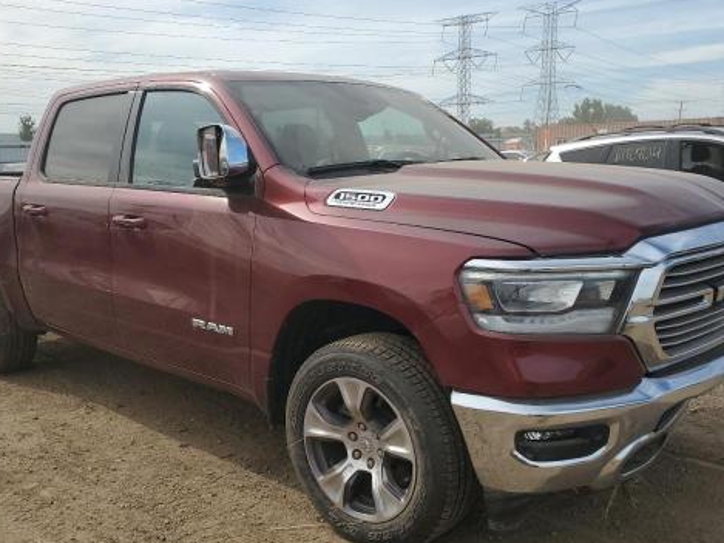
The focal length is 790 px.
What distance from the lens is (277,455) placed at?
13.3 ft

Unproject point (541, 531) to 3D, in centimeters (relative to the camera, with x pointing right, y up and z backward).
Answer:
(74, -108, -326)

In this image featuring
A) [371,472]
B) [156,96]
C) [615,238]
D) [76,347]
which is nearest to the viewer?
[615,238]

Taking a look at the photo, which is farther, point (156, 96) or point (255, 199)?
point (156, 96)

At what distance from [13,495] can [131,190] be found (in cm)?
161

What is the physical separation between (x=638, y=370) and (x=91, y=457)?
2.83m

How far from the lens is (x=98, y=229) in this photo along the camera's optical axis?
4179 mm

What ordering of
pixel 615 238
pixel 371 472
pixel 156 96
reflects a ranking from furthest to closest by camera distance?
1. pixel 156 96
2. pixel 371 472
3. pixel 615 238

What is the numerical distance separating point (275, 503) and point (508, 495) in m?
1.22

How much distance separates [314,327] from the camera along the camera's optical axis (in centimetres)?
338

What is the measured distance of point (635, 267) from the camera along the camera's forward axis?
2588mm

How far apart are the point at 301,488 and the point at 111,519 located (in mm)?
861

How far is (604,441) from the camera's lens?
8.62 feet

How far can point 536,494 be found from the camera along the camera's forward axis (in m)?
2.74

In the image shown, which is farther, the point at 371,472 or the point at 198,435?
the point at 198,435

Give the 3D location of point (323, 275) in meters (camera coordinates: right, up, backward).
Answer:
(-0.15, -0.02, -3.06)

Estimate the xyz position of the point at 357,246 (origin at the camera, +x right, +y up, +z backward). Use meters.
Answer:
(-0.02, 0.10, -2.98)

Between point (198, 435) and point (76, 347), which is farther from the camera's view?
point (76, 347)

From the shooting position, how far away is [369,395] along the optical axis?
3023 mm

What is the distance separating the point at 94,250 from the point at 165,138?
2.46 ft

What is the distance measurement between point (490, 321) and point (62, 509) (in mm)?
2172

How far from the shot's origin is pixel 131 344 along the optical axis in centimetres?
416

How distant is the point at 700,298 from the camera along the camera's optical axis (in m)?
2.86
